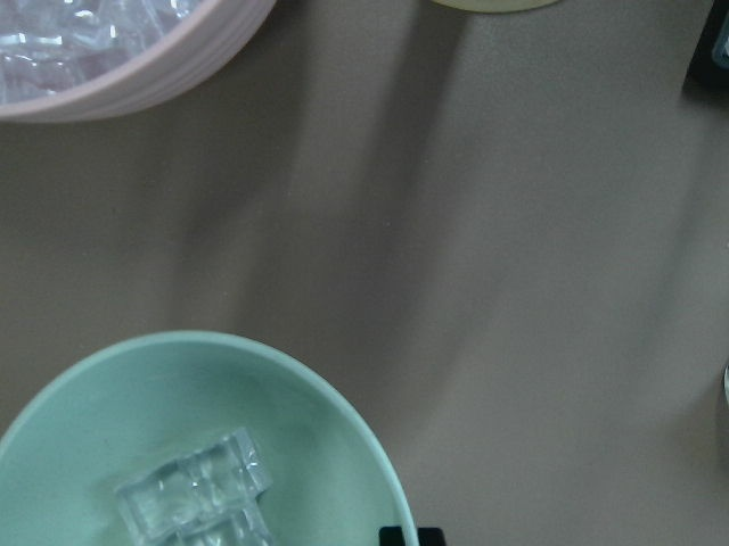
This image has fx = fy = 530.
Question: Now determine: the point at column 483, row 386 or the point at column 121, row 380, which is farther from the camera?
Answer: point at column 483, row 386

Question: What distance separates the point at column 507, row 395 from the camera? (in millimeters)
Answer: 242

Question: How much distance separates the camera from the point at column 39, row 366? (in millimeters)
Answer: 259

